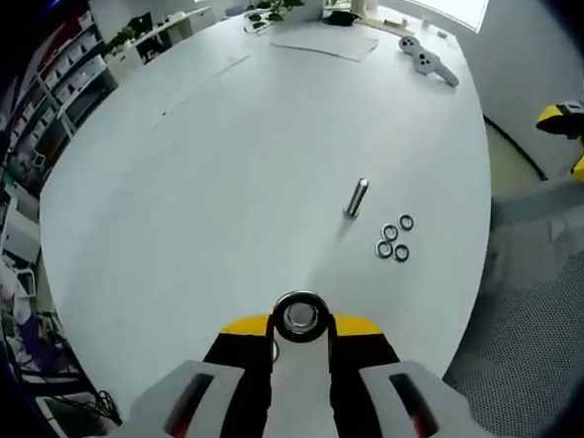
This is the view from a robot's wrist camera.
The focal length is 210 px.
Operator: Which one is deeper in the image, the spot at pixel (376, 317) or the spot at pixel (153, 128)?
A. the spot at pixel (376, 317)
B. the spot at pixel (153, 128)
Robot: B
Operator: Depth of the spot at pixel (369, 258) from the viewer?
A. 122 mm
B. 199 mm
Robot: B
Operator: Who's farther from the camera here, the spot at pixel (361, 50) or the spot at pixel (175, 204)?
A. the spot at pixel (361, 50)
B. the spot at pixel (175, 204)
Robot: A
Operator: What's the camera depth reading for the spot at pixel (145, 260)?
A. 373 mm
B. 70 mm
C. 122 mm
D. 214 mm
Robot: D
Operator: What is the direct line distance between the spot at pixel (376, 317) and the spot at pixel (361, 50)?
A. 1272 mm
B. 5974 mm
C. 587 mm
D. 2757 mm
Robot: C
